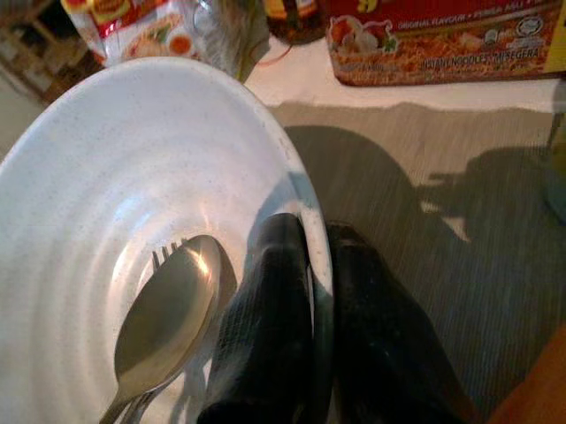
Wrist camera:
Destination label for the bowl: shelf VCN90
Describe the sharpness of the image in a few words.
Slightly blurry and grainy
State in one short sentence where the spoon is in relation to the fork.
The spoon is on top of the fork.
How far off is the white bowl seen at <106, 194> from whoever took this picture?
~16.4 cm.
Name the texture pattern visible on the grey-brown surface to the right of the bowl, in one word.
Ribbed
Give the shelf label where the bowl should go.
Shelf VCN90
